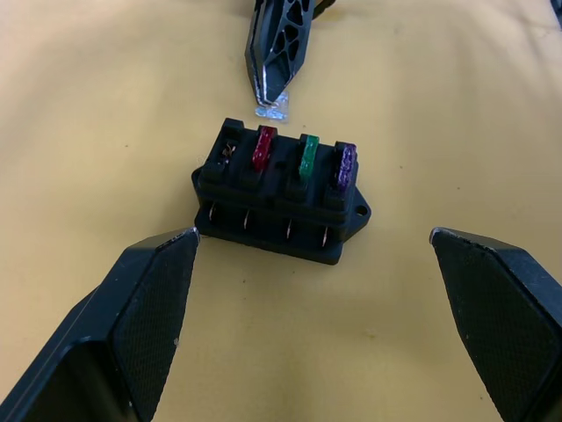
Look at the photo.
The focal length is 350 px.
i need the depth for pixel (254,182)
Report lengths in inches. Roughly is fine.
5
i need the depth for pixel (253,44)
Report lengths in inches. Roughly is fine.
8
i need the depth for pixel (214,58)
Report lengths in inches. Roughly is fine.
8
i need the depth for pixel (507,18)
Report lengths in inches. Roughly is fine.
10
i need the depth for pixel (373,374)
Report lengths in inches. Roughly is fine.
5
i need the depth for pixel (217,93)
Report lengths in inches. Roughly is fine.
8
